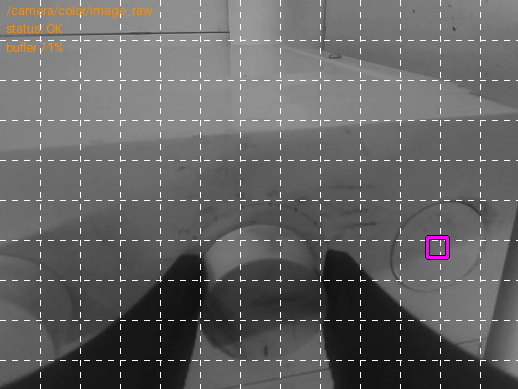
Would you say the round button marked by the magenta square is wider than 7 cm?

no

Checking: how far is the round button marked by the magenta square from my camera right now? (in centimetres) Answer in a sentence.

The round button marked by the magenta square has a depth from the camera of 13.9 cm.

